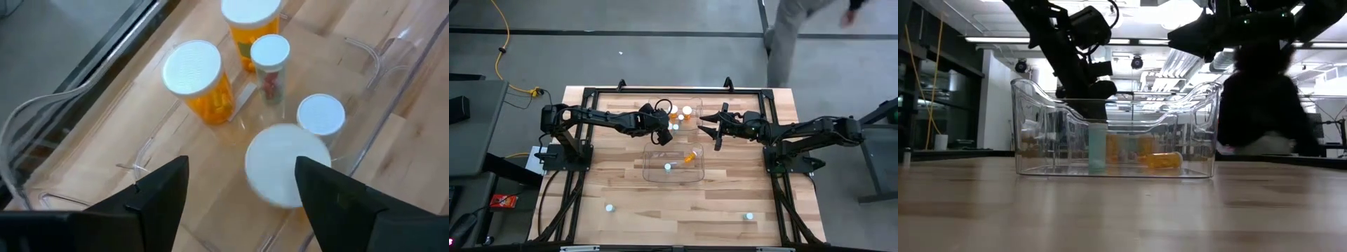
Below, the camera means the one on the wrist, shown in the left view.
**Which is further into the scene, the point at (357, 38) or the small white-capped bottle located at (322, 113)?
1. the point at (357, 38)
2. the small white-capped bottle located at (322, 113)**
1.

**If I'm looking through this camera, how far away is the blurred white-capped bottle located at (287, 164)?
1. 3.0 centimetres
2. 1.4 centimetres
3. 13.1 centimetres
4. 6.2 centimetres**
3.

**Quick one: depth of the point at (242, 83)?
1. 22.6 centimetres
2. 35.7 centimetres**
1.

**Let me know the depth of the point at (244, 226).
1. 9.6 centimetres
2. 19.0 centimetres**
2.

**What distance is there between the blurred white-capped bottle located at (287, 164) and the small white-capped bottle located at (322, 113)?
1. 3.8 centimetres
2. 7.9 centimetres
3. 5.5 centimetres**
1.

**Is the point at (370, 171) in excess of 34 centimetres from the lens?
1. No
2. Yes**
1.

